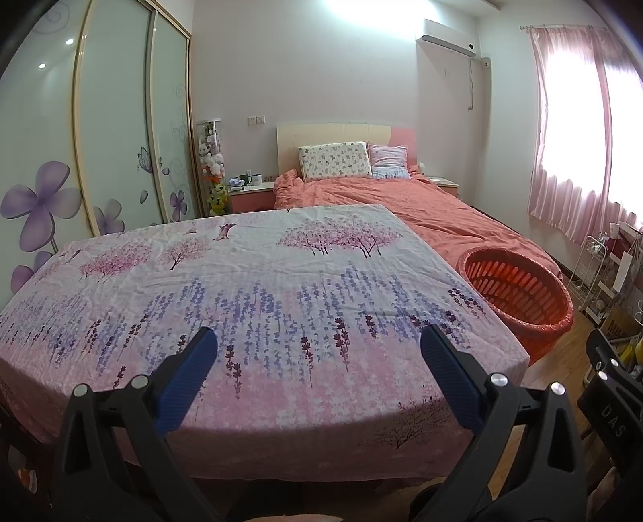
Please tell me the depth of pixel (x=296, y=64) as seen from the camera. Roughly is fine. Approx. 1.9 m.
How far is pixel (x=242, y=202) from where the picture was taken? Roughly is fine. Approx. 2.1 m.
Let me know the depth of pixel (x=144, y=154). Roughly is fine. Approx. 1.2 m.
What's the camera's distance to pixel (x=374, y=405)? Roughly is fine. Approx. 0.2 m.
Need depth of pixel (x=359, y=130) from the camera. Roughly is fine. Approx. 2.2 m.
